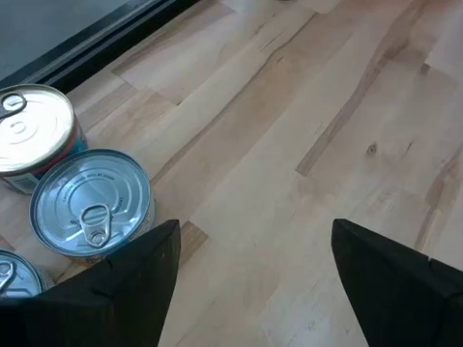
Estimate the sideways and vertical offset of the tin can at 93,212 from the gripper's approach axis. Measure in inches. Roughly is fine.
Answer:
Left: 4 in and down: 2 in.
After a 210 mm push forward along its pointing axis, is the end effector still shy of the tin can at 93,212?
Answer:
No.
